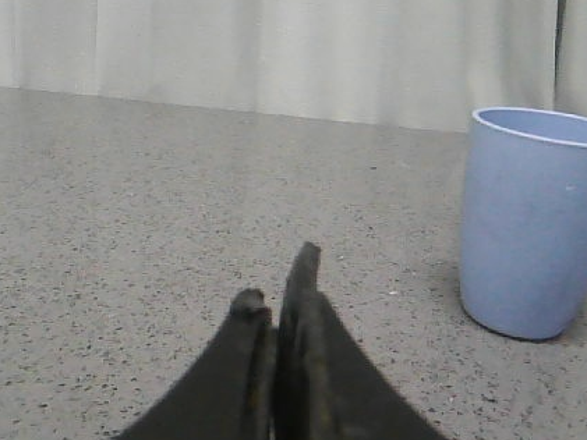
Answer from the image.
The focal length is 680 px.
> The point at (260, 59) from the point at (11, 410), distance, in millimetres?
Straight line: 566 millimetres.
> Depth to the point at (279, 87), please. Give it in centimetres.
The point at (279, 87) sits about 77.4 centimetres away.
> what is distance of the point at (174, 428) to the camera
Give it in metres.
That's 0.072 metres.
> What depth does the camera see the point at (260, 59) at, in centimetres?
Approximately 76.1 centimetres.
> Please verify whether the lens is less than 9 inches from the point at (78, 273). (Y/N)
N
